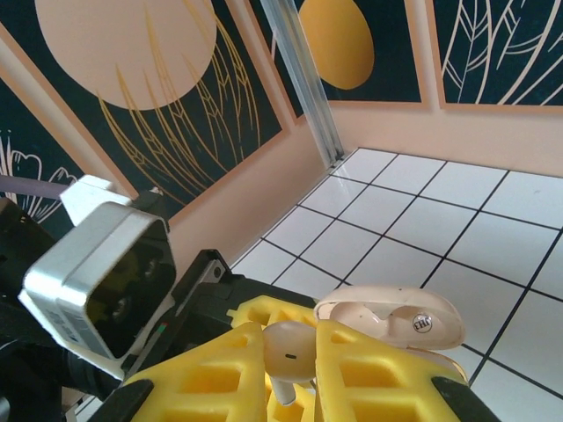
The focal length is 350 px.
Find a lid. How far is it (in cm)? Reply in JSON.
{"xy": [399, 316], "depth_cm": 12.6}
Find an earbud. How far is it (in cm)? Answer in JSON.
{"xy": [290, 340], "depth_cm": 8.9}
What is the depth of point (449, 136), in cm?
57.9
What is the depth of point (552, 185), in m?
0.483
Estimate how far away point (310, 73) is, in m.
0.702
